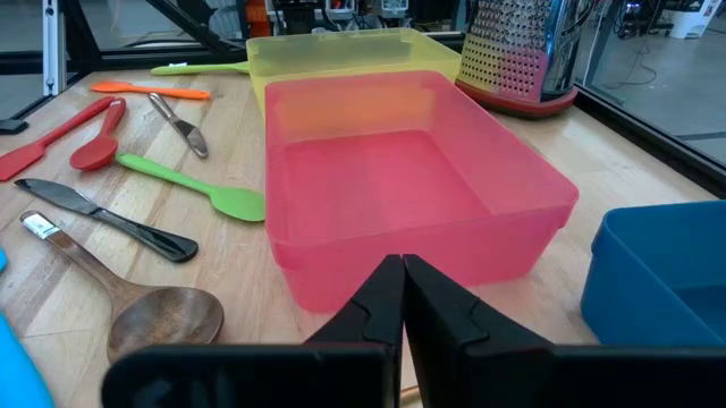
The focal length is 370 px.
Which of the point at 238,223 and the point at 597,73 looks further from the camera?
the point at 597,73

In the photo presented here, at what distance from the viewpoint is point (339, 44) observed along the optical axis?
58.3cm

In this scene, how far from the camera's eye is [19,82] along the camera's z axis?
1.961ft

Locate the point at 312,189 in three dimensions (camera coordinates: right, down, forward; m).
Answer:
(-0.049, -0.014, 0.344)

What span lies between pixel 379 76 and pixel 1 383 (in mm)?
369

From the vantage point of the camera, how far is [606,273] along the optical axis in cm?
19.5

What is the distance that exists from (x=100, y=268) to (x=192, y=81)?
424 millimetres

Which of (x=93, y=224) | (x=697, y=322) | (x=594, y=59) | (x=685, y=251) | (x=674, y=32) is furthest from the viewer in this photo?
(x=674, y=32)

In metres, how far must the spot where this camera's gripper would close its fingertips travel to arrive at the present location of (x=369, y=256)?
0.091

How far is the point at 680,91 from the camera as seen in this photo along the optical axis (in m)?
2.800

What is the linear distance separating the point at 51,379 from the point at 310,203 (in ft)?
0.665

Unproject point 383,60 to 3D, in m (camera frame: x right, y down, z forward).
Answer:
(0.030, -0.236, 0.600)

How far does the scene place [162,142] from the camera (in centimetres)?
42.4

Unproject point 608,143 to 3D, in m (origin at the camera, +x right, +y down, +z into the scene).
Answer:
(0.275, -0.070, 0.413)

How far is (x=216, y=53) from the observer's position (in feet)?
2.138

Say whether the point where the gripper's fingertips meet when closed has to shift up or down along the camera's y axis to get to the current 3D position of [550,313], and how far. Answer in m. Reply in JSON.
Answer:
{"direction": "down", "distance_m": 0.051}

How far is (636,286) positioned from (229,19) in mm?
2923

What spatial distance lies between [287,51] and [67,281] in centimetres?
42.5

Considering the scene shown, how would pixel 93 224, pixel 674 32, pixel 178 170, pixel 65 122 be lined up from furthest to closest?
pixel 674 32, pixel 65 122, pixel 178 170, pixel 93 224

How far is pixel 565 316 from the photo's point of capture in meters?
0.230

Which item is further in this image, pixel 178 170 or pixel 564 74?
pixel 564 74

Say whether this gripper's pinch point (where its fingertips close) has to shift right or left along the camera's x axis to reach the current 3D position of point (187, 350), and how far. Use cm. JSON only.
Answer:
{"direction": "left", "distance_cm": 2.8}

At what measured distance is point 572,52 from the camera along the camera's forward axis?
1.432ft

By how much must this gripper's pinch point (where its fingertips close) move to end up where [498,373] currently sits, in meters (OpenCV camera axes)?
(0.006, 0.003, -0.063)

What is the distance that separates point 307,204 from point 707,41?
214.46 inches

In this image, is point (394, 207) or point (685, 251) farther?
point (394, 207)

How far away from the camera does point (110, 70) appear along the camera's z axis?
25.09 inches
